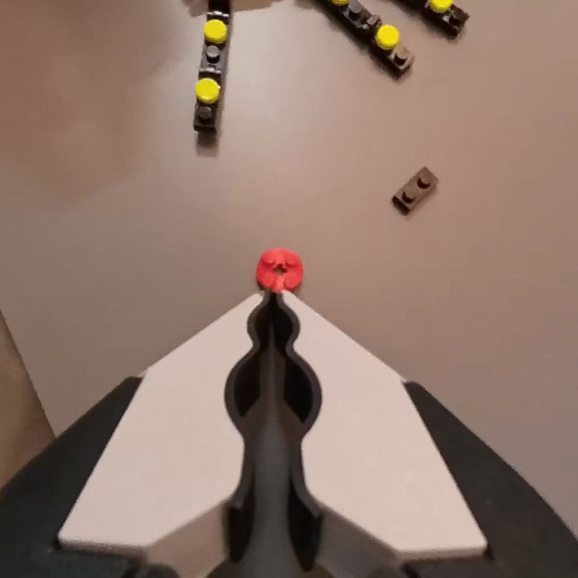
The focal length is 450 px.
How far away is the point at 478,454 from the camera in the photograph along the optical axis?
77 mm

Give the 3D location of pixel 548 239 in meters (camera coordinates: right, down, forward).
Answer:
(0.094, -0.016, 0.171)

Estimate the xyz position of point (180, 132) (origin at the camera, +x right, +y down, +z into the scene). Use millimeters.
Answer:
(-39, -55, 169)

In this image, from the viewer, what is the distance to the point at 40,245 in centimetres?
15.5

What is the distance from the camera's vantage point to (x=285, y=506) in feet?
0.461

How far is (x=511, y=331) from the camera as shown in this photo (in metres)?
0.161

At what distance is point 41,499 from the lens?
0.217 feet

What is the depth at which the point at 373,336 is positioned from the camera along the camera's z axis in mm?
157

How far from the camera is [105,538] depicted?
0.060 meters

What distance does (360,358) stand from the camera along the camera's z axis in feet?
0.331

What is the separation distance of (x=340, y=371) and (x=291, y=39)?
0.140m

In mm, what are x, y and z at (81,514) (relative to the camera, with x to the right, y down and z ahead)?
(-31, 34, 64)

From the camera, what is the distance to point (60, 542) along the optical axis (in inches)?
2.37
